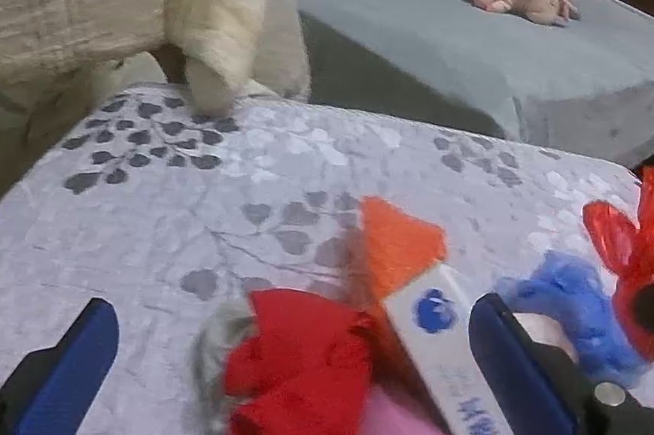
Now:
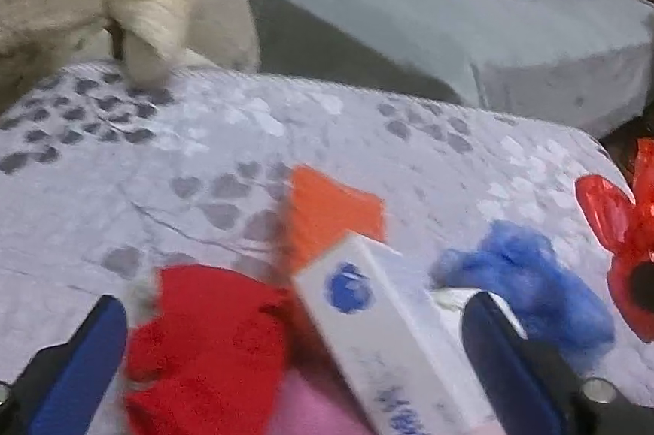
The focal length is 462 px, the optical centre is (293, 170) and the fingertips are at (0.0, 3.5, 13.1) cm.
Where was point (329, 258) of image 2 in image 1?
[415, 285]
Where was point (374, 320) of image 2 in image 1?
[457, 340]
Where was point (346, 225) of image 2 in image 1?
[425, 254]
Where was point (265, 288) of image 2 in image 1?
[349, 311]
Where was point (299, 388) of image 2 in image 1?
[382, 402]
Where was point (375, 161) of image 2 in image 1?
[431, 193]
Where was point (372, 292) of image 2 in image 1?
[456, 315]
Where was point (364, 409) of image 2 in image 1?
[446, 419]
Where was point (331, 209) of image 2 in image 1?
[399, 238]
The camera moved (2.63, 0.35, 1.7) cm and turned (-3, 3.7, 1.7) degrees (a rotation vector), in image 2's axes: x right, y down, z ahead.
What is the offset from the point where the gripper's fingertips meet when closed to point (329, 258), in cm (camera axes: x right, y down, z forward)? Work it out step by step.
Match in image 1: (415, 285)
Lens distortion: too large to triangulate
Estimated depth ≈ 16.7 cm
Right of the camera = (x - centre x) × depth / focal length = (329 - 293) × 16.7 / 462 = 1.3 cm
Down from the camera = (y - centre y) × depth / focal length = (258 - 170) × 16.7 / 462 = 3.2 cm
Offset = (right, down, depth) - fingertips = (1.3, 3.2, 16.7) - (0.0, 3.5, 13.1) = (1.3, -0.3, 3.6) cm
Is that point where the fingertips would close? no
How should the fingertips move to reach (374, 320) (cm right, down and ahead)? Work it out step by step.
Match in image 1: (457, 340)
Lens distortion: too large to triangulate
Estimated depth ≈ 15.0 cm
Right of the camera ≈ 2.7 cm
Down from the camera ≈ 5.1 cm
Offset = (right, down, depth) - fingertips = (2.7, 5.1, 15.0) - (0.0, 3.5, 13.1) = (2.7, 1.6, 1.9) cm
Is that point where the fingertips would close? no
